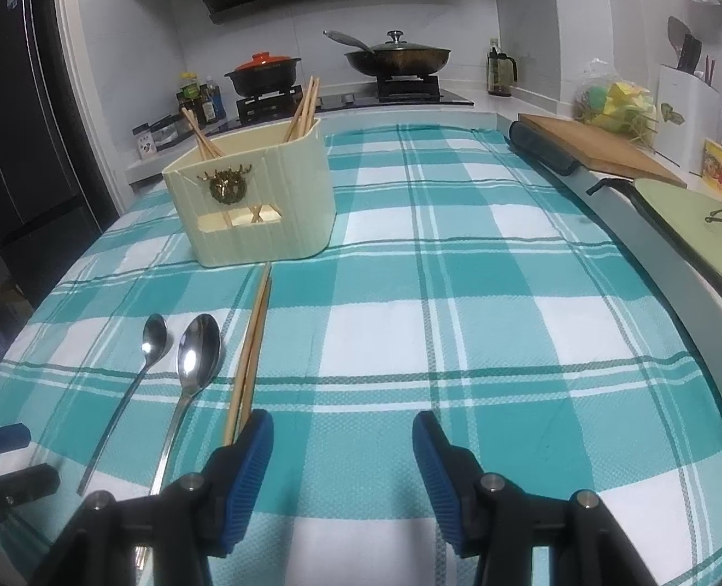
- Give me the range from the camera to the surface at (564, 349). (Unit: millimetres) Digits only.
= 221
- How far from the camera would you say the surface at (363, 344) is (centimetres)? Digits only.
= 24.8
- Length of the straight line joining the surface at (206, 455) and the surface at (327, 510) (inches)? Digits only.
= 3.5
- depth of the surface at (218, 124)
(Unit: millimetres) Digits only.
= 1058
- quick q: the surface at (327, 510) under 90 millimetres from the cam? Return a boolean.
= False
